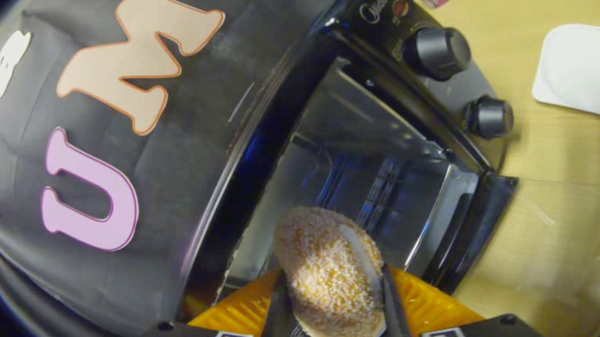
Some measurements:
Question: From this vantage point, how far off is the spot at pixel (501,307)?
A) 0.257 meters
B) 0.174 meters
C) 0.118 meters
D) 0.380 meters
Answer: C) 0.118 meters

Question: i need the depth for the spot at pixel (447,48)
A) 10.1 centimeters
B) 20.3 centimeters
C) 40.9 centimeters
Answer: A) 10.1 centimeters

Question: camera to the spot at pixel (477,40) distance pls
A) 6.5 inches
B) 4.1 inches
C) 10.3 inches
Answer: C) 10.3 inches

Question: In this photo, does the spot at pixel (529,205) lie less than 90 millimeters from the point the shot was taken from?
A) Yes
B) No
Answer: B) No

